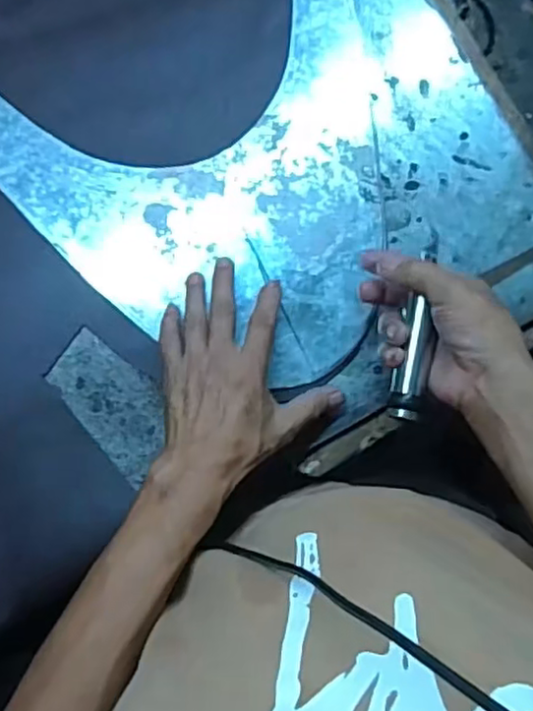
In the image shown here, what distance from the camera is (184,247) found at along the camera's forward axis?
0.53 m

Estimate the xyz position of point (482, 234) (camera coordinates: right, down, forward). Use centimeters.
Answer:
(17.8, -9.8, 55.5)

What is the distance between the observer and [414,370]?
467 millimetres

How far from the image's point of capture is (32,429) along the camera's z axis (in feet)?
1.67

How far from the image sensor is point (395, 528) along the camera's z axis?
40.8 centimetres

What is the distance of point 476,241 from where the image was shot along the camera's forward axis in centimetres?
55.5

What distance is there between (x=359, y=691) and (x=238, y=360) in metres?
0.25

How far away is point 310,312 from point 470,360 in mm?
149

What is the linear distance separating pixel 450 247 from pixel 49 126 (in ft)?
1.11

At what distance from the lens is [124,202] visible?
53.4cm

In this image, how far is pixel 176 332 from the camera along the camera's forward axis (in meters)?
0.50

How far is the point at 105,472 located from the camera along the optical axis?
0.51m

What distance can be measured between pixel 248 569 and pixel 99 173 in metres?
0.33

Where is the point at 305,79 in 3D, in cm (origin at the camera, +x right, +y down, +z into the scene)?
(3.2, -22.8, 56.3)

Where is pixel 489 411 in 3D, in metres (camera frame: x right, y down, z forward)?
(0.144, 0.038, 0.428)

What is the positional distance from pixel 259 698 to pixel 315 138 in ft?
1.41

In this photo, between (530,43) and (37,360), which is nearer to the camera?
(37,360)

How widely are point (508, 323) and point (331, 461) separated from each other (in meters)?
0.18

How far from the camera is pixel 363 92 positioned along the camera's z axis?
22.40 inches
